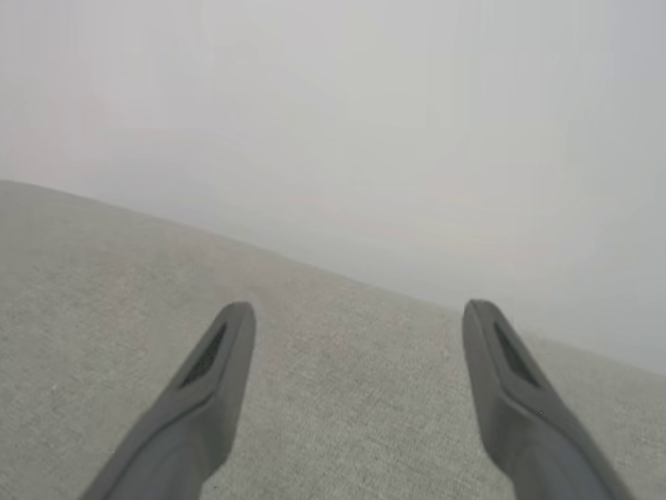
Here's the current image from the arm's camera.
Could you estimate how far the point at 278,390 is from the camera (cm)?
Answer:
~24.0 cm
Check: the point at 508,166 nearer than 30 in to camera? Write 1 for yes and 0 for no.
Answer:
1
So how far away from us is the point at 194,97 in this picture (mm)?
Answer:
~579 mm
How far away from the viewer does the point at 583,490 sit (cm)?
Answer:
~6.4 cm
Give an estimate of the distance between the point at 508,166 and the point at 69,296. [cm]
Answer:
~35.2 cm
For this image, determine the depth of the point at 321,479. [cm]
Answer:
~19.5 cm
